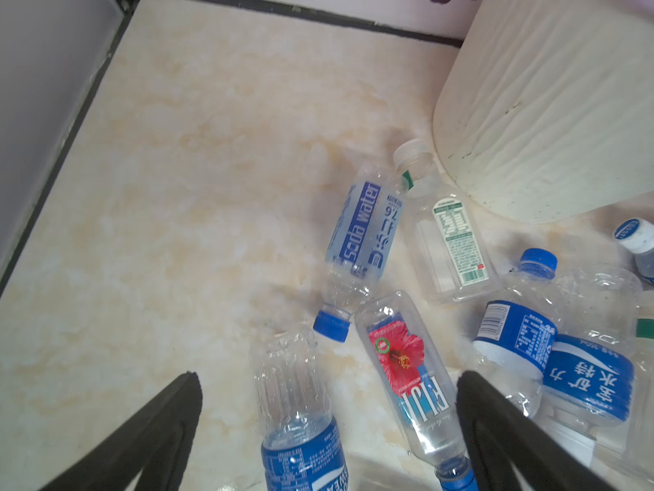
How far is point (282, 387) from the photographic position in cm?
24.7

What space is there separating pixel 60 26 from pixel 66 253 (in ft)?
0.932

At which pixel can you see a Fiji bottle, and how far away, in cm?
(408, 382), 23.0 cm

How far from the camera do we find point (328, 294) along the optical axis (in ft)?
0.964

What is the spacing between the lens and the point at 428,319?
292mm

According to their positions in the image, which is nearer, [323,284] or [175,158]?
[323,284]

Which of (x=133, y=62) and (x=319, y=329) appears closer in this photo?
(x=319, y=329)

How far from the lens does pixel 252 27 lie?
374 millimetres

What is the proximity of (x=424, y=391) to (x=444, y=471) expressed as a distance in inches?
2.56

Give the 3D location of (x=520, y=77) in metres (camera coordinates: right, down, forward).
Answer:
(0.143, -0.116, 0.199)

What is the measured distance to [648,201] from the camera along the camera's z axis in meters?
0.336

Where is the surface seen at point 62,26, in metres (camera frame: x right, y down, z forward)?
(-0.346, -0.266, 0.343)

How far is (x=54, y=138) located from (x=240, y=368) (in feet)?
1.248

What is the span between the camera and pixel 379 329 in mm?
242

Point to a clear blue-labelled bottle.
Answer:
(297,417)

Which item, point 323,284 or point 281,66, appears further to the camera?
point 281,66

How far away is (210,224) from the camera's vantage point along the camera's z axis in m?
0.308

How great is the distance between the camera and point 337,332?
0.248 meters

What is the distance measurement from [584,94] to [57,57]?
561mm
